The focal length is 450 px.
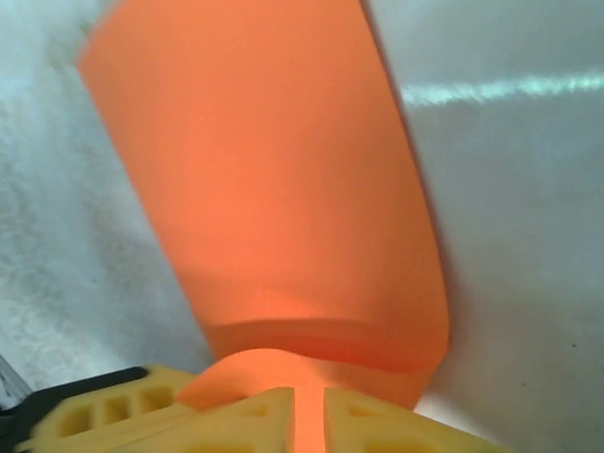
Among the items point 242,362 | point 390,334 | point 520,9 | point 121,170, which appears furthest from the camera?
point 121,170

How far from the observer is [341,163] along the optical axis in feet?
0.305

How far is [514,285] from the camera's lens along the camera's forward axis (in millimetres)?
75

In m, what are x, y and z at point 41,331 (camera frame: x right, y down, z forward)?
(-0.199, 0.080, 0.340)

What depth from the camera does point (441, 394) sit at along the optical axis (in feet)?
0.302

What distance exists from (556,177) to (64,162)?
201 mm

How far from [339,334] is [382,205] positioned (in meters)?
0.036

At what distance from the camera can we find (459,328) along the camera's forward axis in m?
0.085

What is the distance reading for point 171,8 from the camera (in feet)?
0.374

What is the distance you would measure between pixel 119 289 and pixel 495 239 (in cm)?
17.3

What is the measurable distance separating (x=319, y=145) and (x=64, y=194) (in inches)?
6.62

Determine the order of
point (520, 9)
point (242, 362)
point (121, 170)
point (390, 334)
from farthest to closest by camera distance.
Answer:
point (121, 170)
point (242, 362)
point (390, 334)
point (520, 9)

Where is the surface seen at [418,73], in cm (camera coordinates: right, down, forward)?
(2.0, -2.6, 7.7)

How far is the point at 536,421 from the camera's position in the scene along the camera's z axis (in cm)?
7.9

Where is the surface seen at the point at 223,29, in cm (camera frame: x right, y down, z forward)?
(-1.8, -4.5, 10.4)

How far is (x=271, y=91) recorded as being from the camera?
3.95 inches

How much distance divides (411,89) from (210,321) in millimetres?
101

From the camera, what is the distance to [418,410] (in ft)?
0.320

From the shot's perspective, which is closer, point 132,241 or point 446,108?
point 446,108

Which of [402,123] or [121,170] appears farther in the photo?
[121,170]

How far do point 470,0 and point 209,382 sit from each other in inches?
4.40

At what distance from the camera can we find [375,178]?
8.8 cm
